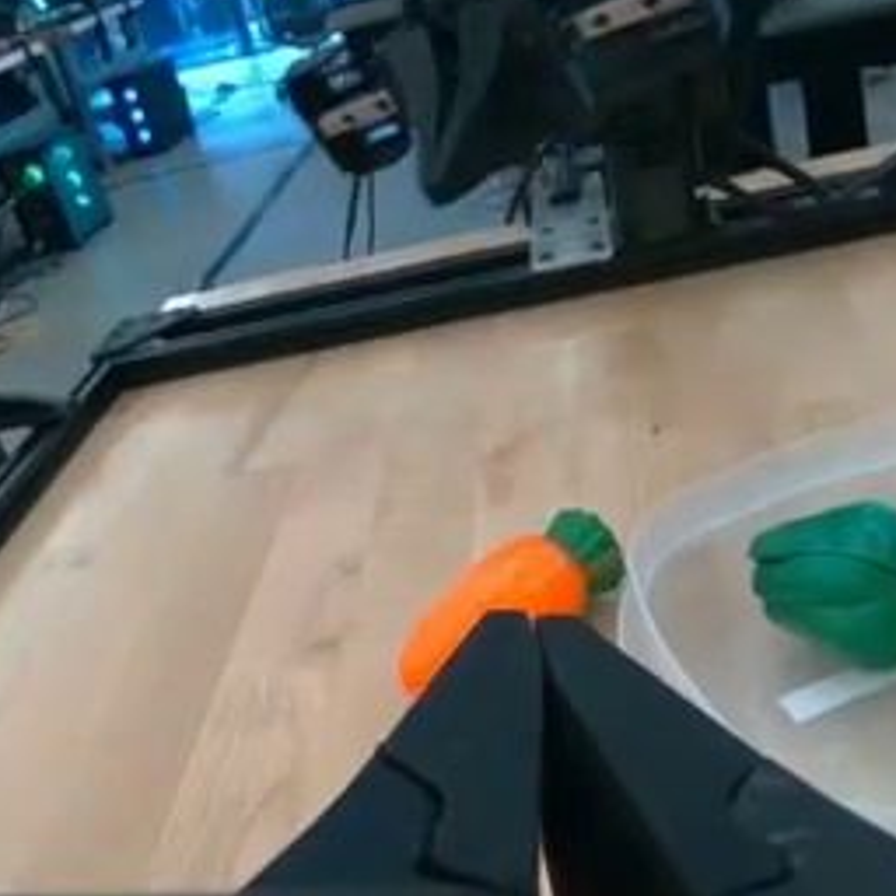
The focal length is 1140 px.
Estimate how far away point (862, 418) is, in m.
0.49
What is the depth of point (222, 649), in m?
0.46
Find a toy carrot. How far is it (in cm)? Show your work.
Location: (544, 575)
Edge pixels: (405, 652), (615, 540)
Span in pixels = sqrt((615 - 405)^2 + (652 - 540)^2) = 238 px
Real span: about 8.5 cm
Distance from the camera = focal length * real span / span in pixels = 1140 * 8.5 / 238 = 40.7 cm
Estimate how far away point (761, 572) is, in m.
0.36
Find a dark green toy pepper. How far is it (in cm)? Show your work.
Location: (845, 586)
Edge pixels: (835, 510), (861, 665)
Span in pixels = sqrt((861 - 835)^2 + (665 - 510)^2) = 157 px
Real span: about 4.7 cm
Distance from the camera = focal length * real span / span in pixels = 1140 * 4.7 / 157 = 34.1 cm
